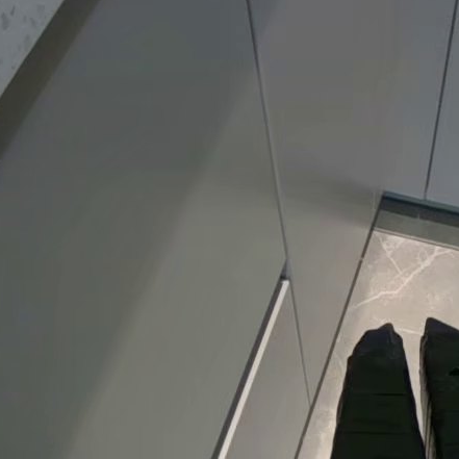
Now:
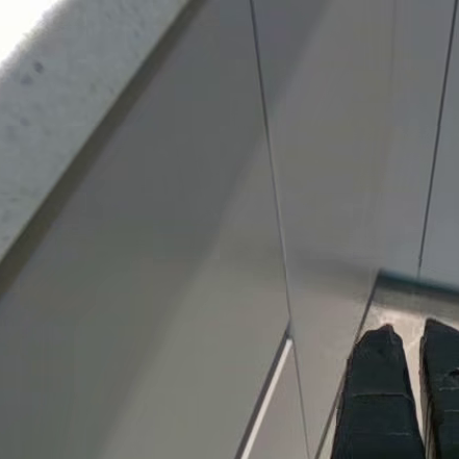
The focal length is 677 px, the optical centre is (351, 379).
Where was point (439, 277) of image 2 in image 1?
[447, 200]
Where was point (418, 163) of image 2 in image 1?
[427, 74]
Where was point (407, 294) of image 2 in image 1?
[412, 217]
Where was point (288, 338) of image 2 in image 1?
[285, 279]
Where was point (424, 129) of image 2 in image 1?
[434, 34]
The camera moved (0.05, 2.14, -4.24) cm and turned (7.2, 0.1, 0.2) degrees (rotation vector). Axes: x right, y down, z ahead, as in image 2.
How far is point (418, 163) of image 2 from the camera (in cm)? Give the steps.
Same point in image 1: (427, 74)
Lens distortion: small
Corrected for the turn = (427, 74) rotated by (-7.2, -0.1, -0.2) degrees = (421, 171)
Shift in y = 171 - 163 = 8 px, too small to triangulate
Depth by eye ≈ 83.6 cm
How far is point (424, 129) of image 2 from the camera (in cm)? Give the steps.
Same point in image 1: (434, 34)
Lens distortion: small
Corrected for the turn = (434, 34) rotated by (-7.2, -0.1, -0.2) degrees = (427, 135)
Shift in y = 135 - 129 = 6 px, too small to triangulate
Depth by eye ≈ 79.3 cm
